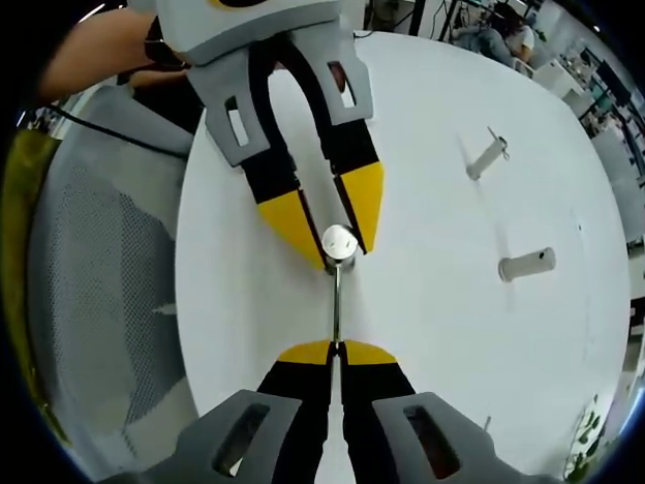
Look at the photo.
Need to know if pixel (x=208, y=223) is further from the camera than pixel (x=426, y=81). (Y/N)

N.

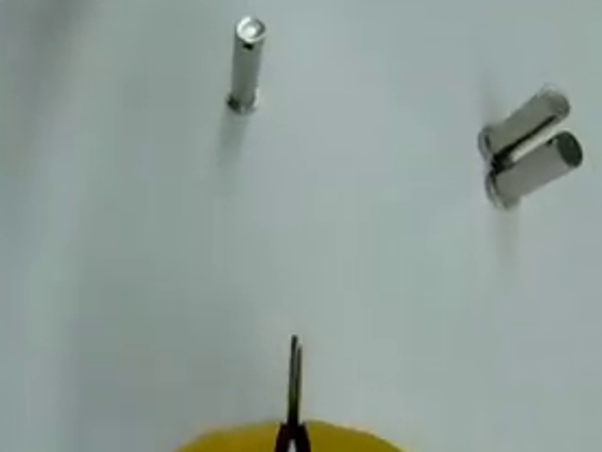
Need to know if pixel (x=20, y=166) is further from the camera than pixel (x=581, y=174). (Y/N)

N.

